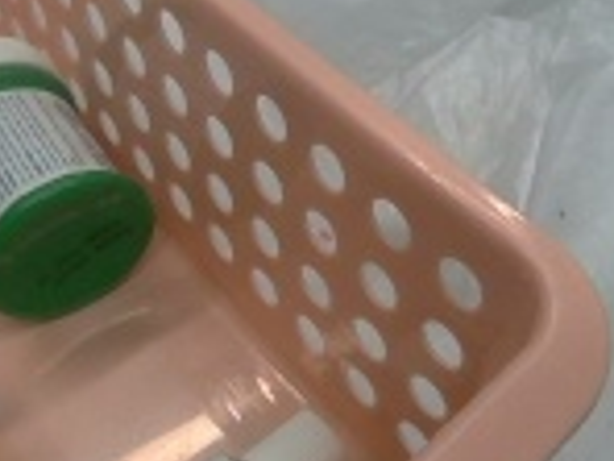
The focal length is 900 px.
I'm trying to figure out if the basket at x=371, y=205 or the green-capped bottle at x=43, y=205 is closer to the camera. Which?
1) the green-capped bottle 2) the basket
2
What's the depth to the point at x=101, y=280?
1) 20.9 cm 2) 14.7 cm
1
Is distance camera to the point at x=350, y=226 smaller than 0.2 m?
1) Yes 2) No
1
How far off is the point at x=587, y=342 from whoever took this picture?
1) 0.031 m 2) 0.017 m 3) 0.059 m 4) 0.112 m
4
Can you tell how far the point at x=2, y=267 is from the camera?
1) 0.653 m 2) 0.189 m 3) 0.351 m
2
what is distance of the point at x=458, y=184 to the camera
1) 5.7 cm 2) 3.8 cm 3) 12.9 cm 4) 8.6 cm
3
